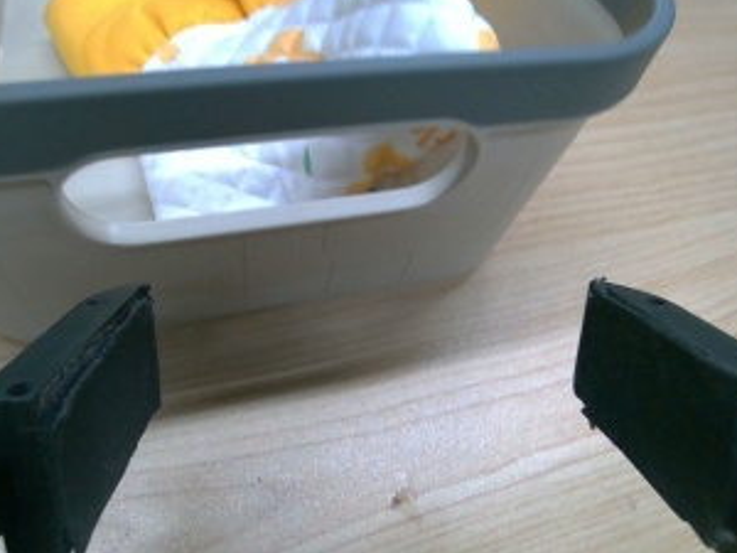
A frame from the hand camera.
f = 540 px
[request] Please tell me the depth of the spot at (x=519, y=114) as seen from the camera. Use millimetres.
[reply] 111 mm
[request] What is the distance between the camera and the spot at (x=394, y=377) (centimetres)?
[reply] 16.1 cm
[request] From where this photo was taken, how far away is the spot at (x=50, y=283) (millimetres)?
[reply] 120 mm
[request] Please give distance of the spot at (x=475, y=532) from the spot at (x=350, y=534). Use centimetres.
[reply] 3.3 cm
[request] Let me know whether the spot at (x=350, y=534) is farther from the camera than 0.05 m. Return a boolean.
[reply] True
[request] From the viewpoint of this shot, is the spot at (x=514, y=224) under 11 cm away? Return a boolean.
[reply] False
